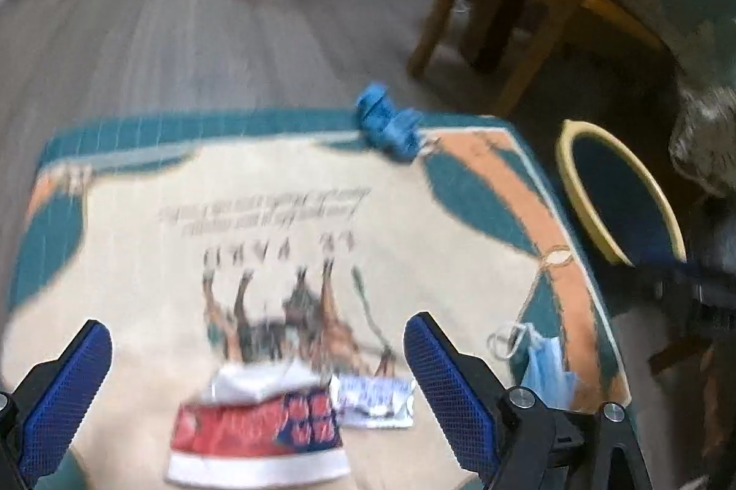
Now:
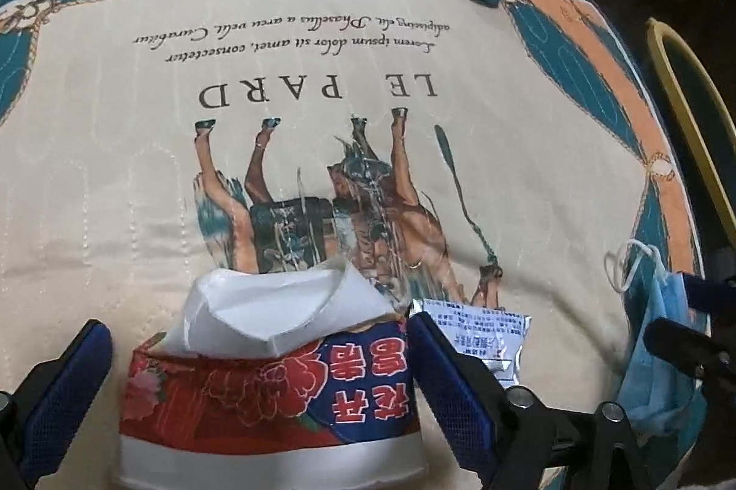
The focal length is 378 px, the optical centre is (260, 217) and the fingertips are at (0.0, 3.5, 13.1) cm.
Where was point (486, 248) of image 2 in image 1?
[383, 344]
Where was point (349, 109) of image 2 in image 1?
[296, 262]
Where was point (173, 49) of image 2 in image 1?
[185, 220]
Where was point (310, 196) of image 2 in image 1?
[271, 319]
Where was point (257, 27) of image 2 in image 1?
[239, 204]
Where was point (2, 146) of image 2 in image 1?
[73, 284]
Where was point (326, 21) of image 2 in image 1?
[283, 197]
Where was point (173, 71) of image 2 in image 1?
[185, 237]
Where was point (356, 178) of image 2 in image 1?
[299, 307]
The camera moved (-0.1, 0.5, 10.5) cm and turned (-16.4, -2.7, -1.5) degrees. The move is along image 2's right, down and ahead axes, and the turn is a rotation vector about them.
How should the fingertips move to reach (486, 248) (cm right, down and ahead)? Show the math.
Match in image 1: (383, 344)
Lens distortion: too large to triangulate
Depth by eye ≈ 13.6 cm
Right of the camera ≈ 9.4 cm
Down from the camera ≈ 1.3 cm
From the fingertips = (right, down, depth) - fingertips = (9.4, 1.3, 13.6) - (0.0, 3.5, 13.1) = (9.4, -2.2, 0.5) cm
Is that point where the fingertips would close? no
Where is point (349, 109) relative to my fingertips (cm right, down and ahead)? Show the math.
Match in image 1: (296, 262)
Lens distortion: too large to triangulate
Depth by eye ≈ 15.4 cm
Right of the camera ≈ 3.8 cm
Down from the camera ≈ -4.7 cm
From the fingertips = (right, down, depth) - fingertips = (3.8, -4.7, 15.4) - (0.0, 3.5, 13.1) = (3.8, -8.2, 2.3) cm
Is that point where the fingertips would close? no
